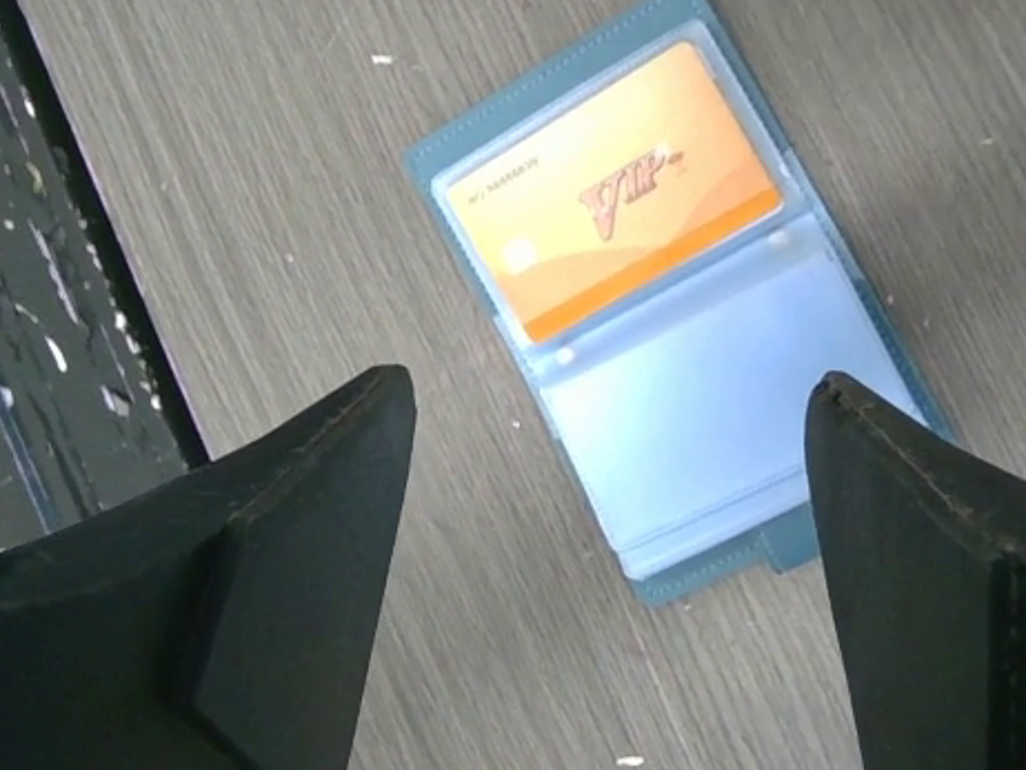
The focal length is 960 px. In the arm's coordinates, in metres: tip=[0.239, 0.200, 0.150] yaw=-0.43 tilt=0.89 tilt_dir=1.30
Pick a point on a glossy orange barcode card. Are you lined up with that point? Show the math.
Glossy orange barcode card: pixel (636, 183)
Going straight down, the gripper lands at: (696, 335)
Error right in the image ≈ -0.017 m
Error up in the image ≈ 0.044 m
Image right, in the arm's axes = (cos(yaw), sin(yaw)) = (cos(-0.43), sin(-0.43)) = (0.909, -0.417)
Image up, in the arm's axes = (-sin(yaw), cos(yaw)) = (0.417, 0.909)
Move = error right · image right + error up · image up = -0.017 · (0.909, -0.417) + 0.044 · (0.417, 0.909) = (0.003, 0.047) m
Goal = tip + move = (0.239, 0.200) + (0.003, 0.047) = (0.242, 0.247) m
Distance to move = √(0.003² + 0.047²) = 0.047 m
Lined up (within 0.02 m)? 0.047 ≥ 0.02, so no
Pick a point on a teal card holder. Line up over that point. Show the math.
Teal card holder: pixel (676, 378)
Going straight down, the gripper lands at: (696, 335)
Error right in the image ≈ -0.005 m
Error up in the image ≈ -0.012 m
Image right, in the arm's axes = (cos(yaw), sin(yaw)) = (cos(-0.43), sin(-0.43)) = (0.909, -0.417)
Image up, in the arm's axes = (-sin(yaw), cos(yaw)) = (0.417, 0.909)
Move = error right · image right + error up · image up = -0.005 · (0.909, -0.417) + (-0.012) · (0.417, 0.909) = (-0.010, -0.009) m
Goal = tip + move = (0.239, 0.200) + (-0.010, -0.009) = (0.229, 0.191) m
Distance to move = √((-0.010)² + (-0.009)²) = 0.013 m
Lined up to begin with (within 0.02 m)? 0.013 < 0.02, so yes
